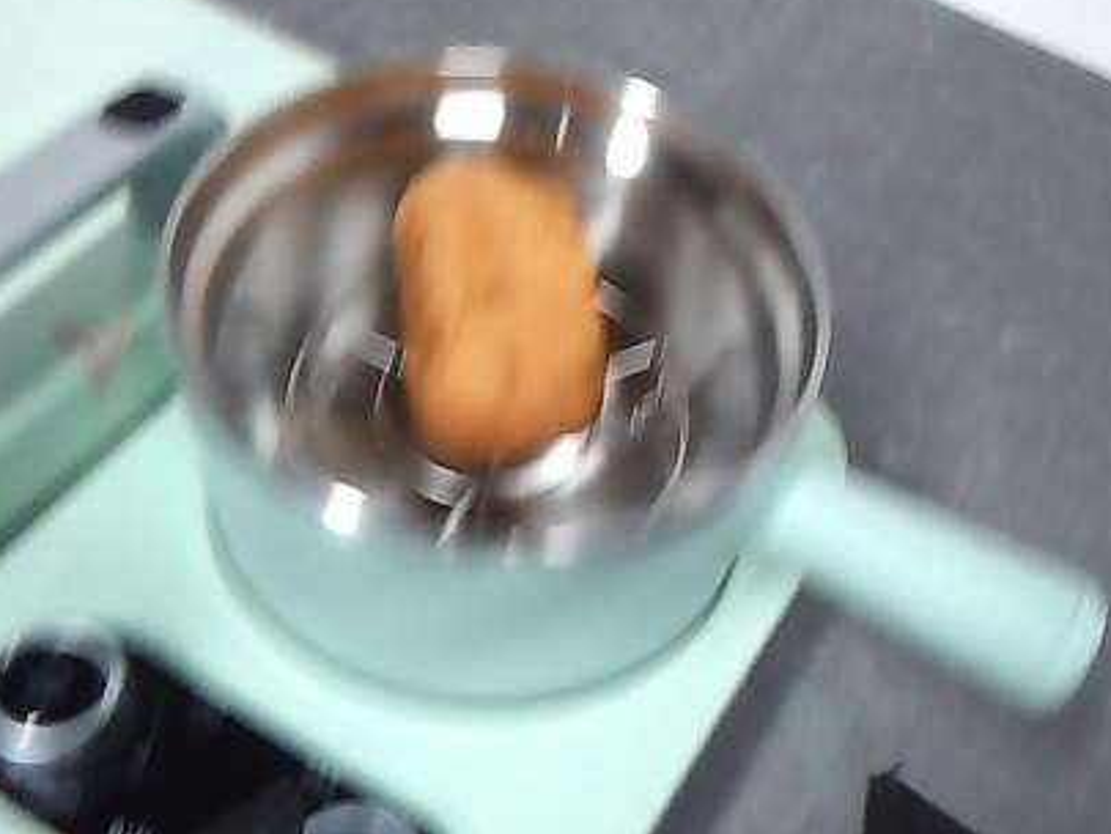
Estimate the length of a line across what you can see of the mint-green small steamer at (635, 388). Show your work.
Actual span ≈ 15.1 cm
Endpoints: (630, 665), (642, 81)
Span in the image = √((642 − 630)² + (665 − 81)²) = 584 px
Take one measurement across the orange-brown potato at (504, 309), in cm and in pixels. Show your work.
Actual span ≈ 4.9 cm
Endpoints: (399, 320), (598, 300)
Span in the image = √((598 − 399)² + (320 − 300)²) = 200 px
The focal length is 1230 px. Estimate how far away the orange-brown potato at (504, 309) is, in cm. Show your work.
Distance from the camera = focal length × actual span / span in the image = 1230 × 4.9 / 200 = 30.1 cm
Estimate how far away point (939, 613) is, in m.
0.29
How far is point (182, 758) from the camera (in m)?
0.30
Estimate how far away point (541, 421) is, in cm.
29.6
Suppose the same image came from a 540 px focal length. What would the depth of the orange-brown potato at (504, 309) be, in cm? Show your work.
Distance from the camera = focal length × actual span / span in the image = 540 × 4.9 / 200 = 13.2 cm
